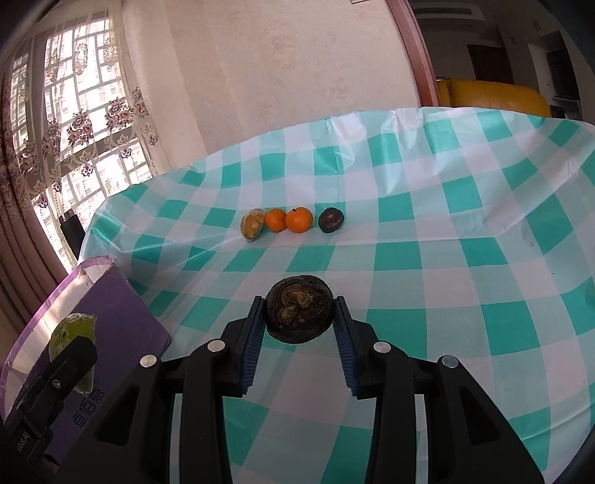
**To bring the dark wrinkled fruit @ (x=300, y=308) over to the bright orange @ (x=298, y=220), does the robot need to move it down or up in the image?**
up

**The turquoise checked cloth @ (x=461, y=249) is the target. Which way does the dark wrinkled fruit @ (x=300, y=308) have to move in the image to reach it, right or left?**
right

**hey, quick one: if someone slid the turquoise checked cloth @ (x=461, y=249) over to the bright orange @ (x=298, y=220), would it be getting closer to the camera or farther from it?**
farther

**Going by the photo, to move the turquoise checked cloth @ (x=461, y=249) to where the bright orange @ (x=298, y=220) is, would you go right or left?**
left

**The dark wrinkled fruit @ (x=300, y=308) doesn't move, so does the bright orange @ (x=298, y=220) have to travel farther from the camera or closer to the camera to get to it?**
closer

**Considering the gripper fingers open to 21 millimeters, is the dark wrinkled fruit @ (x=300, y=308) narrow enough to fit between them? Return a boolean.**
false

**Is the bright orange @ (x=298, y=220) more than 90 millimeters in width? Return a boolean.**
false

